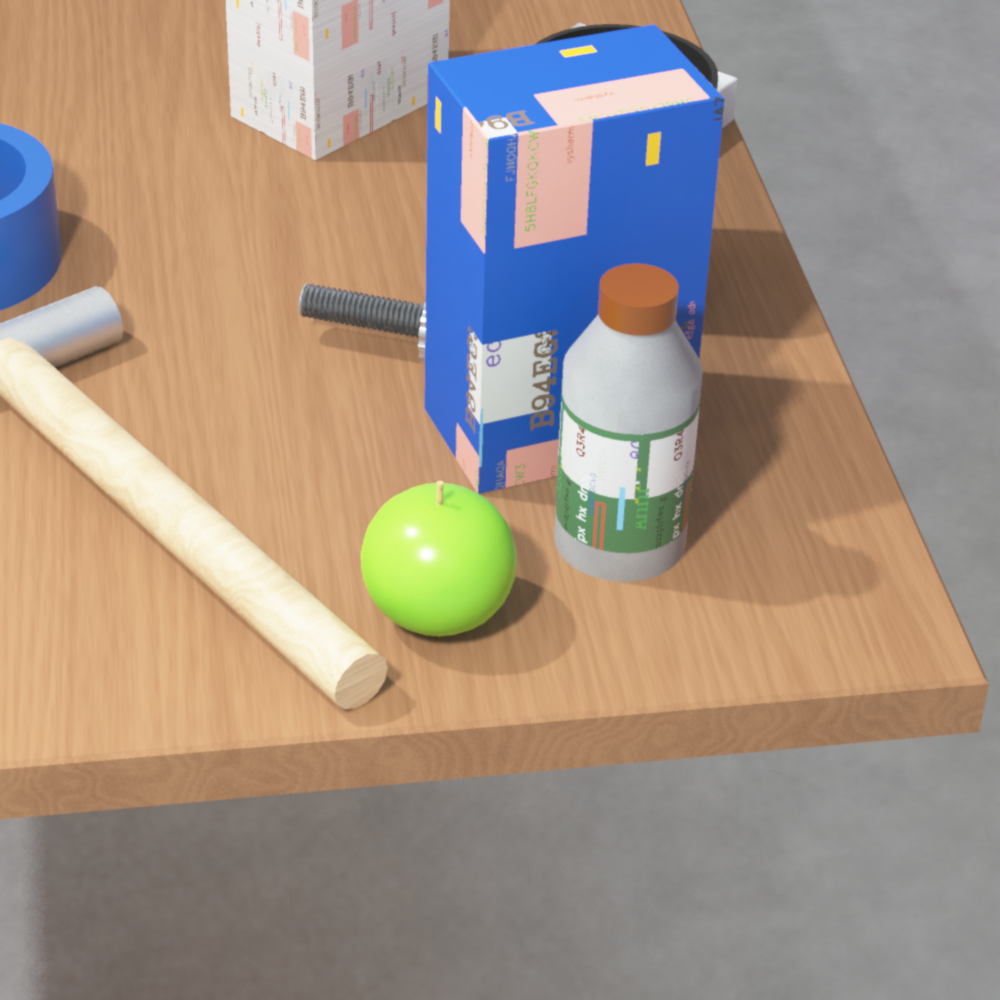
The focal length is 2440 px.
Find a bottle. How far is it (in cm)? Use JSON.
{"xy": [628, 432], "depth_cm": 94.1}
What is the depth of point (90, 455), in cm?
101.1
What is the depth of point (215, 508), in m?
1.017
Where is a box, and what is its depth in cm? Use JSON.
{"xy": [551, 222], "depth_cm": 95.7}
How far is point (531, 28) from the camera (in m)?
1.355
